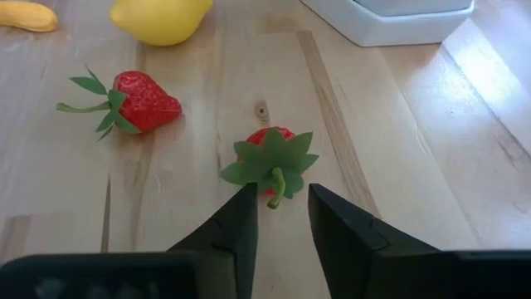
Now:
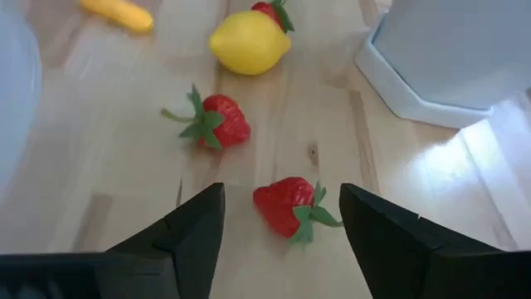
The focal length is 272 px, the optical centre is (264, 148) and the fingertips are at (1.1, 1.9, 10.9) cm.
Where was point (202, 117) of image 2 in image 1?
[110, 101]
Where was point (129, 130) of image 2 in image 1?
[42, 139]
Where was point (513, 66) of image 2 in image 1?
out of view
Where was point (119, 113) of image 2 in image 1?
[30, 122]
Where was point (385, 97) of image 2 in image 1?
[339, 27]
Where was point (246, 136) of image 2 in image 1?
[178, 111]
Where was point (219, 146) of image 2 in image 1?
[136, 129]
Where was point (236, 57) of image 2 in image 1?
[148, 29]
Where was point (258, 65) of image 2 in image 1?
[179, 30]
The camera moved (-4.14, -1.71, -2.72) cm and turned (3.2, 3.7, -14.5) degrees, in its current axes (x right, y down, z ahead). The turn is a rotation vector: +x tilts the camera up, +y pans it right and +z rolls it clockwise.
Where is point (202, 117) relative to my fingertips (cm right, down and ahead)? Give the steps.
In image 1: (110, 101)
Lens distortion: small
Without the rotation = (110, 101) rotated by (-3.2, -3.7, 14.5) degrees = (104, 75)
Shift in x = 104 - 202 = -98 px
Pixels from centre = 104 - 264 = -160 px
Depth = (focal length × move right - pixels from centre × move ahead) / shift = (272 × (-4.14) - (-160) × (-2.72)) / (-98) = (-1126.08 - 435.2) / (-98) = -1561.28 / (-98) = 15.9 cm
Right of the camera = (x - centre x) × depth / focal length = (202 - 264) × 15.9 / 272 = -3.6 cm
Down from the camera = (y - centre y) × depth / focal length = (117 - 148) × 15.9 / 272 = -1.8 cm
Offset = (right, down, depth) - fingertips = (-3.6, -1.8, 15.9) - (1.1, 1.9, 10.9) = (-4.7, -3.7, 5.0) cm
Would the fingertips close on that exact spot? no
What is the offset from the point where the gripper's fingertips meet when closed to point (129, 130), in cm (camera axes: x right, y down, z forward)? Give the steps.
In image 1: (42, 139)
Lens distortion: small
Without the rotation = (42, 139) rotated by (-3.2, -3.7, 14.5) degrees = (21, 94)
Shift in x = 21 - 129 = -108 px
Pixels from centre = 21 - 264 = -243 px
Depth = (focal length × move right - pixels from centre × move ahead) / shift = (272 × (-4.14) - (-243) × (-2.72)) / (-108) = (-1126.08 - 660.96) / (-108) = -1787.04 / (-108) = 16.5 cm
Right of the camera = (x - centre x) × depth / focal length = (129 - 264) × 16.5 / 272 = -8.2 cm
Down from the camera = (y - centre y) × depth / focal length = (130 - 148) × 16.5 / 272 = -1.1 cm
Offset = (right, down, depth) - fingertips = (-8.2, -1.1, 16.5) - (1.1, 1.9, 10.9) = (-9.3, -3.0, 5.6) cm
Would the fingertips close on that exact spot? no
